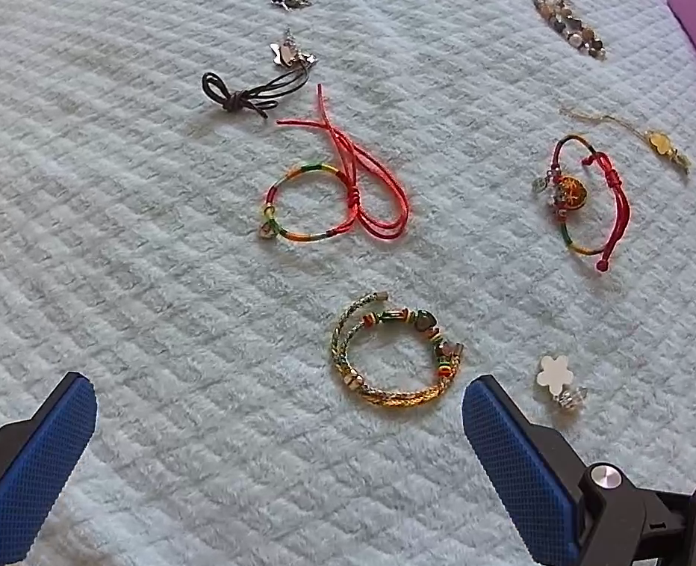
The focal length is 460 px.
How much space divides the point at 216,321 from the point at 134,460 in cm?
7.7

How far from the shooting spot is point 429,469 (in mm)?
192

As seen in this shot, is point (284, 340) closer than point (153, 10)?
Yes

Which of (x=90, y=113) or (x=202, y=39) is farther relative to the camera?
(x=202, y=39)

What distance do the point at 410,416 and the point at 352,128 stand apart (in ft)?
0.521

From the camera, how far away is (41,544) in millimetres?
156

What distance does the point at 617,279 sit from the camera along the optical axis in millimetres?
232

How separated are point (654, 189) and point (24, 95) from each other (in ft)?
1.491

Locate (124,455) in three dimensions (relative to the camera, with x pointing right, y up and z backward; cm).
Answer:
(-9.9, -8.1, -18.0)

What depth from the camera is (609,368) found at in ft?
0.706

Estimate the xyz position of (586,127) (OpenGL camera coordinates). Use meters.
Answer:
(0.167, 0.101, -0.271)

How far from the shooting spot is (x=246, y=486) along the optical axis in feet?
0.597

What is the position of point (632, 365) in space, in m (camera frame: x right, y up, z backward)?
(0.159, -0.048, -0.216)

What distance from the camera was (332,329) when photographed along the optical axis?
212mm

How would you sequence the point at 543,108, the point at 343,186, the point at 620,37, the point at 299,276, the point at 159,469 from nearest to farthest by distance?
the point at 159,469 → the point at 299,276 → the point at 343,186 → the point at 543,108 → the point at 620,37

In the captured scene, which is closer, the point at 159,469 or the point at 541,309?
the point at 159,469

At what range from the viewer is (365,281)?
8.75 inches

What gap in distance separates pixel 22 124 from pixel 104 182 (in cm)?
10.1

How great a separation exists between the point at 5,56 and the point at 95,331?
0.900ft

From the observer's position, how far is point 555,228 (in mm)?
241

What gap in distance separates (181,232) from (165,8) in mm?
205

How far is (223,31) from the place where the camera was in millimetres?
281

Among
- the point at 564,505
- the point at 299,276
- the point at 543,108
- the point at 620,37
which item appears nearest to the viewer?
the point at 564,505
